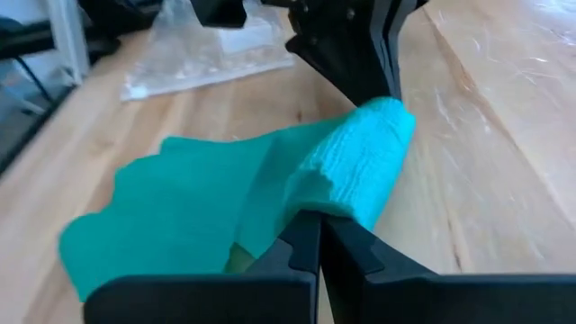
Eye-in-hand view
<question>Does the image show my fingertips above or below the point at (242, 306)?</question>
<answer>above</answer>
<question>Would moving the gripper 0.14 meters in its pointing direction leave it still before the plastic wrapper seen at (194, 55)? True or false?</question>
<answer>true</answer>
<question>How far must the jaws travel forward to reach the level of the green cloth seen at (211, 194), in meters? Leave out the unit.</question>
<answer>0.06</answer>
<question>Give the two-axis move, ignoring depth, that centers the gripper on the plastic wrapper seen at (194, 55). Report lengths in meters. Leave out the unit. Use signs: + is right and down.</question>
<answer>[-0.11, -0.05]</answer>
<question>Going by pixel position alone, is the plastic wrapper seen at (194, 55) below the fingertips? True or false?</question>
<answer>false</answer>
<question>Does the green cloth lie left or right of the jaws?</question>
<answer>left</answer>
